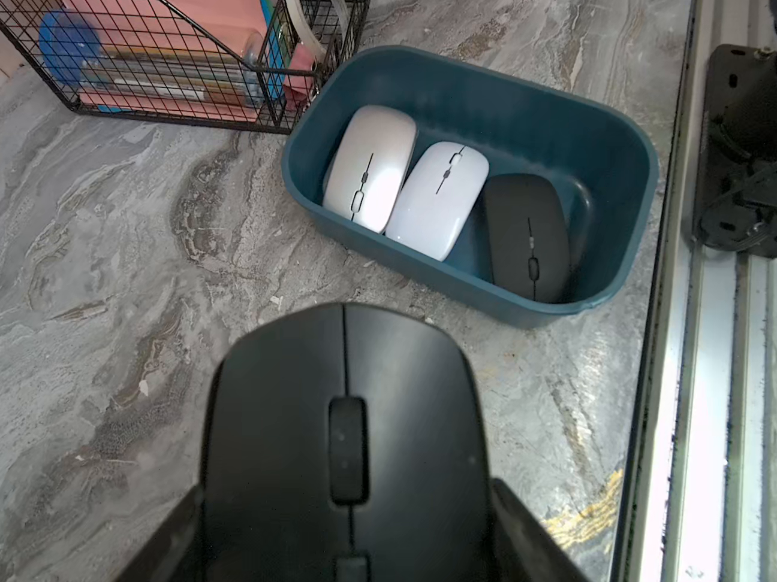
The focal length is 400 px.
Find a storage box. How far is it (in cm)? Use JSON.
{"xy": [546, 132], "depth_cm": 32.6}
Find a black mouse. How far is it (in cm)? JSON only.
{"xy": [522, 202], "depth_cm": 31.1}
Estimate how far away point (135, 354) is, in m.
0.321
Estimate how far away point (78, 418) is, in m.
0.306
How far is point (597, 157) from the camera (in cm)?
31.1
